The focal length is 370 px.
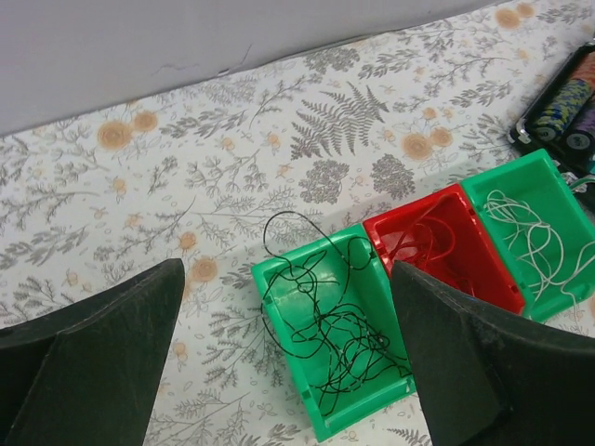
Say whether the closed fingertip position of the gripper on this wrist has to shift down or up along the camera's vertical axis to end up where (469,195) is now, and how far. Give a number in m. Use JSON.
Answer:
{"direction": "up", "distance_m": 0.051}

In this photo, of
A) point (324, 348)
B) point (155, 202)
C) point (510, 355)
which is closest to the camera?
point (510, 355)

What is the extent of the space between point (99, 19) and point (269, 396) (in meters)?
0.41

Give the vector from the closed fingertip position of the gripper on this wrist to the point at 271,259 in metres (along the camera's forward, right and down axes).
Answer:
(0.195, -0.017, 0.013)

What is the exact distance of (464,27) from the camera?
1.815ft

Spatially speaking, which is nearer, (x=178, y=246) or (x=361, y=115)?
(x=178, y=246)

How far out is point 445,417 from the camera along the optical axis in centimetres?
9.8

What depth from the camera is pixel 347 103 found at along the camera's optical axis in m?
0.49

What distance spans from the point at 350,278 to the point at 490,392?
0.34m

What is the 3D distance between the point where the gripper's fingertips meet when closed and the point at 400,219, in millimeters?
261

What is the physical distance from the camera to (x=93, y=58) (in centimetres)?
37.6

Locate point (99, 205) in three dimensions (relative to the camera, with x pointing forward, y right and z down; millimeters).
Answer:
(419, -220, -24)

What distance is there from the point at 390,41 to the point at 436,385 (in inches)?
21.30

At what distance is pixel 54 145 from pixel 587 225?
0.61m

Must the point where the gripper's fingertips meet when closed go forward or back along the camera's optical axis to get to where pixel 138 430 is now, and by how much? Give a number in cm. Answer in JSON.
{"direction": "back", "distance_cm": 4.3}

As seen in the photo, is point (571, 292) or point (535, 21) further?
point (535, 21)

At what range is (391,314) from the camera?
0.36 m

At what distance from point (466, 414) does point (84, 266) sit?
413 mm

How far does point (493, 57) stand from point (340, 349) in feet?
1.60

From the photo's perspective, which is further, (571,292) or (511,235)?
(511,235)

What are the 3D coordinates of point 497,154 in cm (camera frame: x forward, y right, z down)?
(49.9, 28.6, -9.9)

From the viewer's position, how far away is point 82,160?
431 mm

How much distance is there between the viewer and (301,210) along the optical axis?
1.460 feet

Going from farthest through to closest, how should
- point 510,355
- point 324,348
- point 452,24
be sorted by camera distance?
point 452,24, point 324,348, point 510,355

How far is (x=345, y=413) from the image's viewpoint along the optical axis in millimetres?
349

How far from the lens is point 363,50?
0.52m

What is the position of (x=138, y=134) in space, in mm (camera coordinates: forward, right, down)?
(447, -186, -114)
